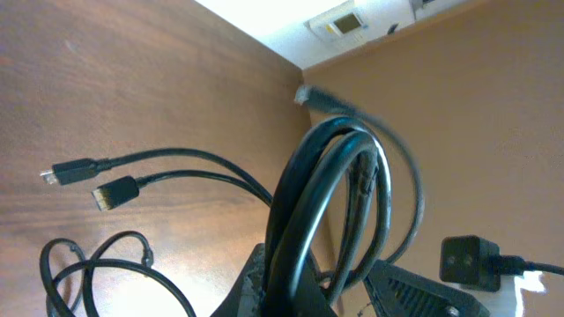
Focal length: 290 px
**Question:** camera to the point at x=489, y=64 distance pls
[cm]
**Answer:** Depth: 71.5 centimeters.

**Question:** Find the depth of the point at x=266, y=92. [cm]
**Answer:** About 75.2 centimeters from the camera.

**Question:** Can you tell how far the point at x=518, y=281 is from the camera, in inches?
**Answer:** Close to 9.0 inches.

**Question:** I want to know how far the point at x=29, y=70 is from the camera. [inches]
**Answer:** Around 12.5 inches.

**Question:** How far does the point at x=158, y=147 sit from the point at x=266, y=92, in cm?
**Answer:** Approximately 38.1 centimeters.

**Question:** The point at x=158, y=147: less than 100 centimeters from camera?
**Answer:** yes

